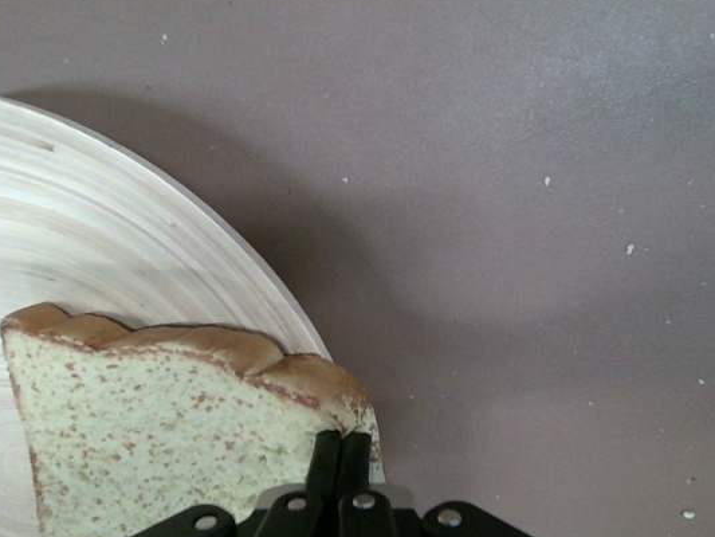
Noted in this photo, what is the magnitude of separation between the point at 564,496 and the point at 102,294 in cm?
20.0

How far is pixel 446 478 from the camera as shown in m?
0.219

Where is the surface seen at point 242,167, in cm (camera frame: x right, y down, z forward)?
(-4.3, -3.8, 19.8)

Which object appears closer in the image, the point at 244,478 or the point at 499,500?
the point at 244,478

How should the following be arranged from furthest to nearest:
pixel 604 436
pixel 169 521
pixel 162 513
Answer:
pixel 604 436
pixel 162 513
pixel 169 521

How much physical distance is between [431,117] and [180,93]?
0.305 ft

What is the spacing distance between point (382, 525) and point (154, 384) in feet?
0.294

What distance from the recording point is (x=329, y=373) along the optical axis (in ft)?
0.524

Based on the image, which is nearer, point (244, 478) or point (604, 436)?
point (244, 478)

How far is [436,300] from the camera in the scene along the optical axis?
0.203 metres

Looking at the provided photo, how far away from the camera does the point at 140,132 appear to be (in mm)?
198

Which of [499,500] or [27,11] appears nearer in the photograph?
[27,11]

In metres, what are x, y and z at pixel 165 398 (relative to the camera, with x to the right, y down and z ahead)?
(-0.060, 0.040, 0.164)

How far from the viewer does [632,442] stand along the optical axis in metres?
0.208

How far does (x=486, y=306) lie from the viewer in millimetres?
201

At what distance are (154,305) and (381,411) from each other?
0.098 meters

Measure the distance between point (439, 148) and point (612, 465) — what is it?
0.149 m

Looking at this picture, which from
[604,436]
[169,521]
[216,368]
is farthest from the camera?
[604,436]

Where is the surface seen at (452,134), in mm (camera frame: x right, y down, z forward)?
(35, -49, 189)

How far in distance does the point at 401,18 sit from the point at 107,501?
0.197 meters

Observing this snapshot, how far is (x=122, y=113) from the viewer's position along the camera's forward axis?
7.77 inches

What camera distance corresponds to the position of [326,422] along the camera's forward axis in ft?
0.506

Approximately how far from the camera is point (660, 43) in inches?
6.93
